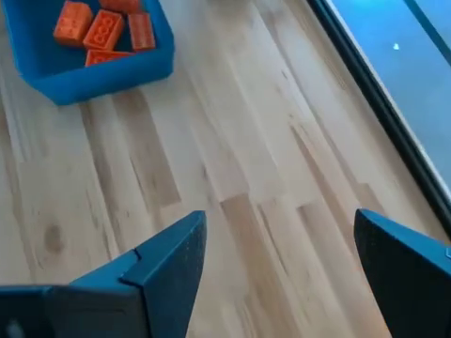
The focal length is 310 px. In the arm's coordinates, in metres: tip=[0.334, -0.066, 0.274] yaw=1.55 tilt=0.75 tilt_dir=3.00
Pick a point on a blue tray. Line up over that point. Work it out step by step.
Blue tray: pixel (117, 69)
Spot straight below the gripper: (236, 270)
Gap right in the image ≈ -0.164 m
Gap up in the image ≈ 0.239 m
Image right, in the arm's axes = (cos(yaw), sin(yaw)) = (cos(1.55), sin(1.55)) = (0.021, 1.000)
Image up, in the arm's axes = (-sin(yaw), cos(yaw)) = (-1.000, 0.021)
Move = gap right × image right + gap up × image up = -0.164 × (0.021, 1.000) + 0.239 × (-1.000, 0.021) = (-0.242, -0.159) m
Target = tip + move = (0.334, -0.066) + (-0.242, -0.159) = (0.092, -0.225) m
Distance to move = √((-0.242)² + (-0.159)²) = 0.290 m
Lined up before the move (within 0.02 m)? 0.290 ≥ 0.02, so no
